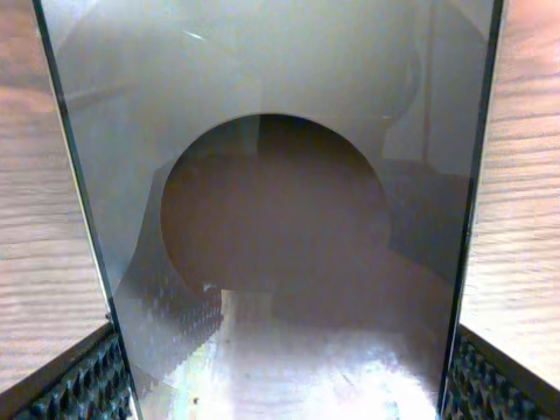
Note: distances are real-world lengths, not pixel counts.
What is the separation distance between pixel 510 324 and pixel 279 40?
0.121m

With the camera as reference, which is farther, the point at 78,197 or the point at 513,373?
the point at 78,197

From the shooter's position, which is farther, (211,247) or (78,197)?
(78,197)

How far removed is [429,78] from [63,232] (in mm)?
105

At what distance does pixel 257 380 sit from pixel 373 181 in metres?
0.057

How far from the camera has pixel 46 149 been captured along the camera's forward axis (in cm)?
10.4

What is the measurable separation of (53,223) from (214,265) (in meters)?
0.059

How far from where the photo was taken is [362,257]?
80 millimetres

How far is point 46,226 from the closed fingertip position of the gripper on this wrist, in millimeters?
78

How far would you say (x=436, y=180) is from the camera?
0.243ft

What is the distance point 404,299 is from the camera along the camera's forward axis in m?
0.083

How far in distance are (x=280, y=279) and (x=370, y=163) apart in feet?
0.103

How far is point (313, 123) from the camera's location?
71mm

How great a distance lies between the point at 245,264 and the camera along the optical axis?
3.24 inches

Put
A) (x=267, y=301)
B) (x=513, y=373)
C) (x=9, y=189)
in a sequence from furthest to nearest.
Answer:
(x=9, y=189), (x=267, y=301), (x=513, y=373)

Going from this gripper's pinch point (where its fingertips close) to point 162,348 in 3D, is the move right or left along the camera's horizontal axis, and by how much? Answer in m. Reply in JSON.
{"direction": "left", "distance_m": 0.031}

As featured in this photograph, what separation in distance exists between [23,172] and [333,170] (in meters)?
0.087

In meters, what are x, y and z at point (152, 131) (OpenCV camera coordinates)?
(-0.024, -0.015, 0.073)

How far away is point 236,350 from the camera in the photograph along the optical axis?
91mm

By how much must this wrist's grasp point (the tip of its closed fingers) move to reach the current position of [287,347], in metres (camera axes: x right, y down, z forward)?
(-0.001, -0.001, -0.005)

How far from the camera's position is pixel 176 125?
0.237ft

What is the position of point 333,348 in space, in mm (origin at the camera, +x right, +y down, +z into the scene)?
(13, 33, 89)

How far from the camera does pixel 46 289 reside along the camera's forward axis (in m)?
0.118

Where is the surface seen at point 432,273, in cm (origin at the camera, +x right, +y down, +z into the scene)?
(3.3, 1.4, 8.1)

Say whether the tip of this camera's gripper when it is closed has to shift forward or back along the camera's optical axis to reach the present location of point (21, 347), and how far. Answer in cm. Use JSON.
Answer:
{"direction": "forward", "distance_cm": 2.9}

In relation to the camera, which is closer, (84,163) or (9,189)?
(84,163)

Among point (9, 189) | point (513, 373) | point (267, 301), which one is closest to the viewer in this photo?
point (513, 373)
